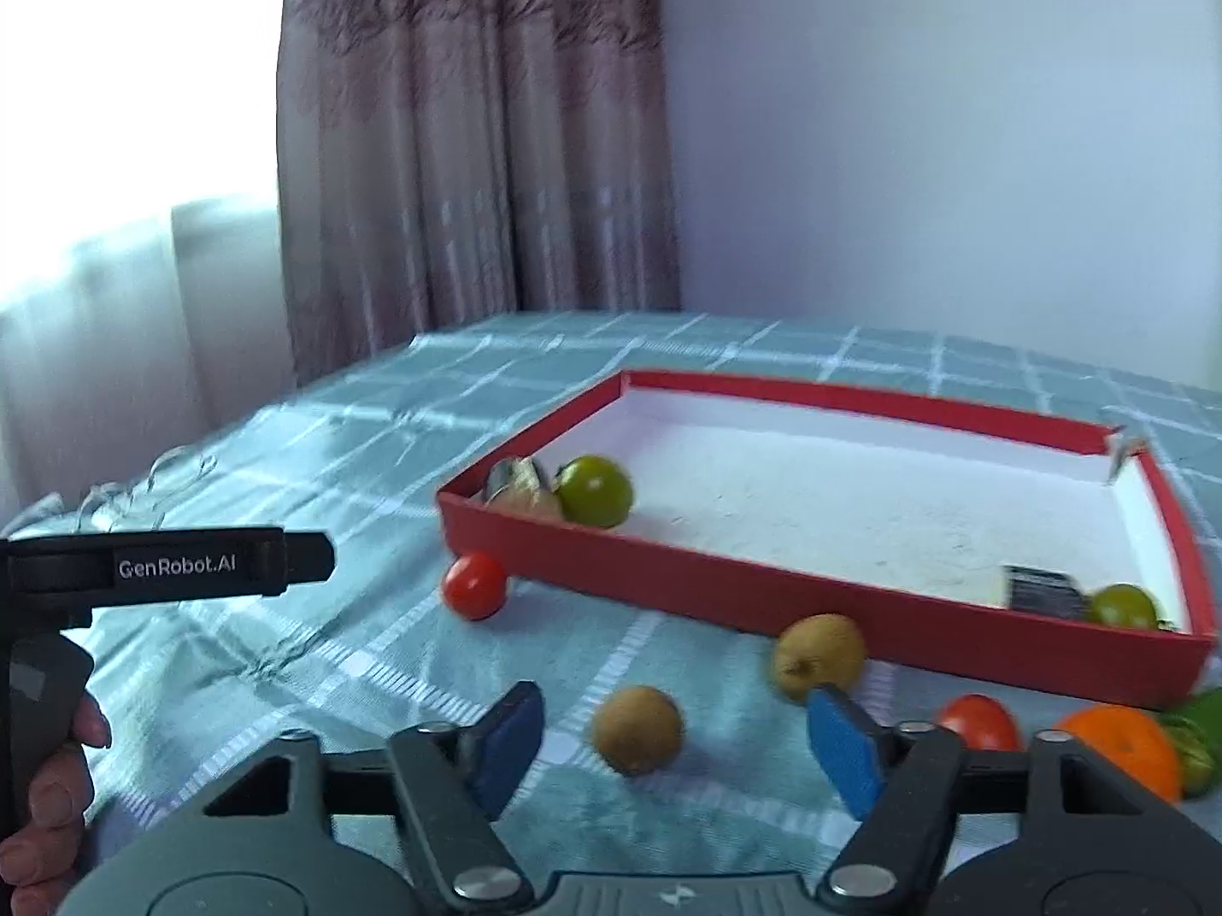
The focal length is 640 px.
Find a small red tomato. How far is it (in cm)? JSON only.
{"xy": [476, 584], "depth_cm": 23.7}
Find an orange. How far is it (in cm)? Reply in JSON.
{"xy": [1131, 738], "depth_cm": 13.2}
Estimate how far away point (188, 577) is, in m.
0.137
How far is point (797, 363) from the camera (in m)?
0.514
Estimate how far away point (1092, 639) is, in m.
0.169
